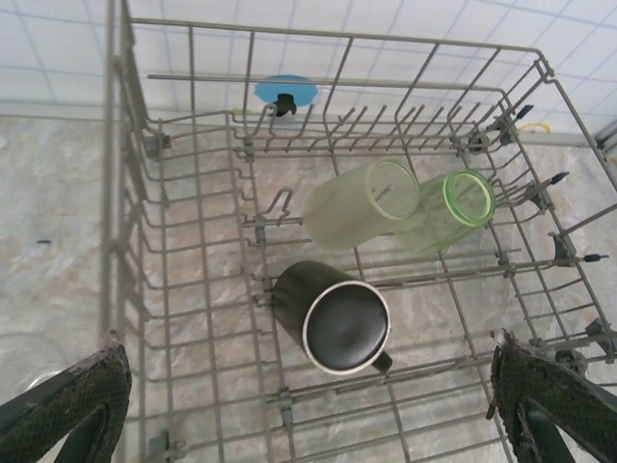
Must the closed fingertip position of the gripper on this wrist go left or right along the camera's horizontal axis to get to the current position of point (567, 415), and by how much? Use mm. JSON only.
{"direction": "right", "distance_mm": 46}

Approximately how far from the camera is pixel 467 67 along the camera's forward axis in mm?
539

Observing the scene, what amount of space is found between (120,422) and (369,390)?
360 millimetres

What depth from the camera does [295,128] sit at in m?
0.560

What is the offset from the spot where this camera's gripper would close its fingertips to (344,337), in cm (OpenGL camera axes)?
(2.9, -5.3, -21.6)

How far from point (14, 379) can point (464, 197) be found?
1.537 feet

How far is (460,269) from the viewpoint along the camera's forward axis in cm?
50.0

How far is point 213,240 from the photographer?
444mm

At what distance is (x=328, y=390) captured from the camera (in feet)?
1.296

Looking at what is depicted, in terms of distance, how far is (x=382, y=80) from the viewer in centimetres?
54.2

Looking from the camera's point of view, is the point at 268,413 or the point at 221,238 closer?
the point at 268,413

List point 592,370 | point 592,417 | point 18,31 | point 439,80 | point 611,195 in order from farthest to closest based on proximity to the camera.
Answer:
point 611,195, point 439,80, point 592,370, point 18,31, point 592,417

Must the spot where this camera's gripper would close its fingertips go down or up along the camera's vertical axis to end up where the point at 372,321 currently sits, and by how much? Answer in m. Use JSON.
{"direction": "down", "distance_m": 0.041}

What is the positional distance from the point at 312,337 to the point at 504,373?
0.220 m

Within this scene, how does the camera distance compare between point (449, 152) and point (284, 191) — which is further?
point (449, 152)

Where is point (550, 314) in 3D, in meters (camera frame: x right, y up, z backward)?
(0.316, -0.106, -0.486)

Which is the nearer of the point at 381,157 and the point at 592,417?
the point at 592,417

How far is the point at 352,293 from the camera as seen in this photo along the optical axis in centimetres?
31.1

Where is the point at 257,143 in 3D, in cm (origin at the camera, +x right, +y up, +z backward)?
(-6.9, 12.5, -52.6)

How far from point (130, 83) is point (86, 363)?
34.1 centimetres

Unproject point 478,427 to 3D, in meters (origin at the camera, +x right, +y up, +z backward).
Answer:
(0.190, -0.216, -0.415)

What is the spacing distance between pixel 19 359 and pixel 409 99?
0.574 meters

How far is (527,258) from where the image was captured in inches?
20.59

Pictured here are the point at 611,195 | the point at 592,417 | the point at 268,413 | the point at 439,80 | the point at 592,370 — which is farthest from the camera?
the point at 611,195

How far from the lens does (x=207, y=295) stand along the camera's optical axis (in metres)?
0.411

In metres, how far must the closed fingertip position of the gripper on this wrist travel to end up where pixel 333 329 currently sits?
0.217

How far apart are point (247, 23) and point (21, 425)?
46.9 centimetres
